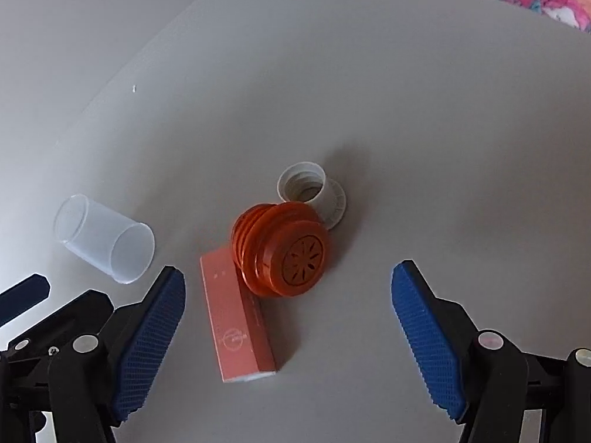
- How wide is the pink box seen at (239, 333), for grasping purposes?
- approx. 1 inch
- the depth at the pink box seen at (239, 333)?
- approx. 6 inches
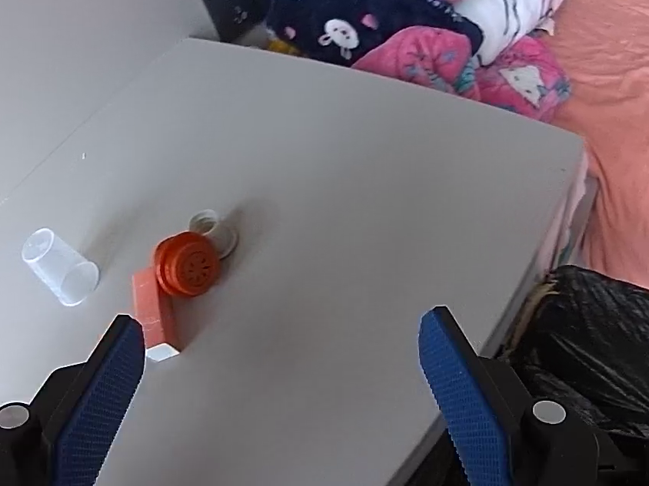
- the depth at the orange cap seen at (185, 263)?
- approx. 12 inches
